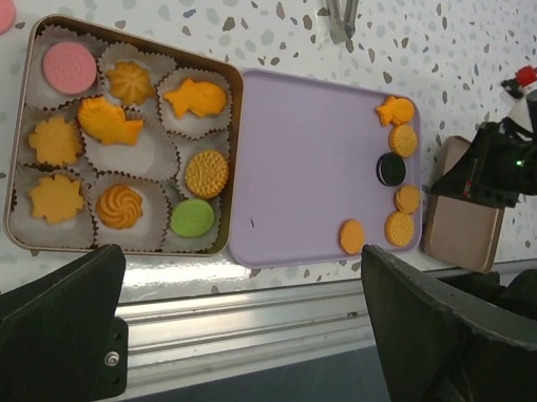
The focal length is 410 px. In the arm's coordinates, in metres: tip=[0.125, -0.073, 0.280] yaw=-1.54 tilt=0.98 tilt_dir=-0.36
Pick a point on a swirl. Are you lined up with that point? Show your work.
Swirl: pixel (119, 206)
Spot straight below the gripper: (109, 219)
Offset right in the image ≈ 0.008 m
Offset up in the image ≈ 0.013 m
Image right, in the arm's axes = (cos(yaw), sin(yaw)) = (cos(-1.54), sin(-1.54)) = (0.031, -1.000)
Image up, in the arm's axes = (-sin(yaw), cos(yaw)) = (1.000, 0.031)
Move = offset right × image right + offset up × image up = 0.008 × (0.031, -1.000) + 0.013 × (1.000, 0.031) = (0.013, -0.008) m
Goal = tip + move = (0.125, -0.073) + (0.013, -0.008) = (0.138, -0.081) m
Length of the move = √(0.013² + (-0.008)²) = 0.015 m
Lined up (within 0.02 m)? 0.015 < 0.02, so yes
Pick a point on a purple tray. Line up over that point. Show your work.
Purple tray: pixel (313, 138)
Spot straight below the gripper: (109, 219)
Offset right in the image ≈ 0.238 m
Offset up in the image ≈ 0.093 m
Image right, in the arm's axes = (cos(yaw), sin(yaw)) = (cos(-1.54), sin(-1.54)) = (0.031, -1.000)
Image up, in the arm's axes = (-sin(yaw), cos(yaw)) = (1.000, 0.031)
Move = offset right × image right + offset up × image up = 0.238 × (0.031, -1.000) + 0.093 × (1.000, 0.031) = (0.100, -0.235) m
Goal = tip + move = (0.125, -0.073) + (0.100, -0.235) = (0.225, -0.308) m
Length of the move = √(0.100² + (-0.235)²) = 0.255 m
Lined up before the move (within 0.02 m)? 0.255 ≥ 0.02, so no
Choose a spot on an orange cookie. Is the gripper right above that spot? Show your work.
Orange cookie: pixel (351, 235)
Spot straight below the gripper: (109, 219)
Offset right in the image ≈ 0.294 m
Offset up in the image ≈ -0.027 m
Image right, in the arm's axes = (cos(yaw), sin(yaw)) = (cos(-1.54), sin(-1.54)) = (0.031, -1.000)
Image up, in the arm's axes = (-sin(yaw), cos(yaw)) = (1.000, 0.031)
Move = offset right × image right + offset up × image up = 0.294 × (0.031, -1.000) + (-0.027) × (1.000, 0.031) = (-0.018, -0.295) m
Goal = tip + move = (0.125, -0.073) + (-0.018, -0.295) = (0.107, -0.368) m
Length of the move = √((-0.018)² + (-0.295)²) = 0.296 m
Lined up (within 0.02 m)? 0.296 ≥ 0.02, so no
